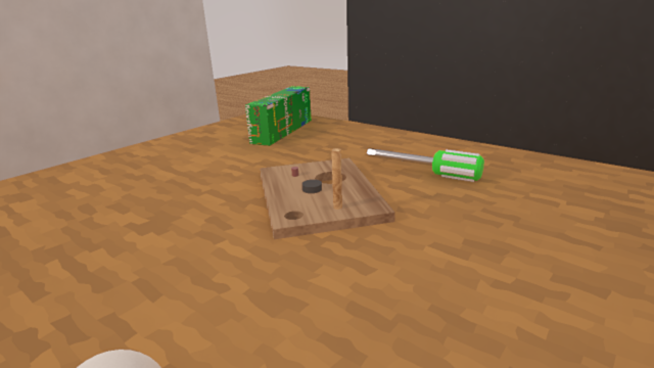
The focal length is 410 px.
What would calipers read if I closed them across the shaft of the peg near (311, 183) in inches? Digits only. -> 0.8
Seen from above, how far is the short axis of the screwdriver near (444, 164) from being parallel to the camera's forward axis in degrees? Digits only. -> 30
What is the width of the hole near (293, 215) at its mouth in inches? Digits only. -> 0.6
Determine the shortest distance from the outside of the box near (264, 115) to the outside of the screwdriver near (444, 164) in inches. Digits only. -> 5.8
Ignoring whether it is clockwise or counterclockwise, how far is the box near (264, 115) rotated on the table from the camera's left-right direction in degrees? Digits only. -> 68
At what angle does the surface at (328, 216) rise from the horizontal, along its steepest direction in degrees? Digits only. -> 1
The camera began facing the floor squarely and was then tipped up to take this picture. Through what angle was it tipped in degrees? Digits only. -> 67
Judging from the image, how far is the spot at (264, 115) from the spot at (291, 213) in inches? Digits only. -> 8.9
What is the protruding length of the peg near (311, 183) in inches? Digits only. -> 0.3
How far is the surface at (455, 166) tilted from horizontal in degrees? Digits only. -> 69
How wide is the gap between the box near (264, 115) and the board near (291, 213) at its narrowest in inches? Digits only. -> 4.1
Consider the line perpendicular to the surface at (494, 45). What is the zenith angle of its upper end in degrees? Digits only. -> 90
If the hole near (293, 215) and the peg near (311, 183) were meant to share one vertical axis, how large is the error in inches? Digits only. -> 2.1
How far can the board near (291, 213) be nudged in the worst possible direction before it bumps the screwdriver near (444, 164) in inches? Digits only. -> 0.8
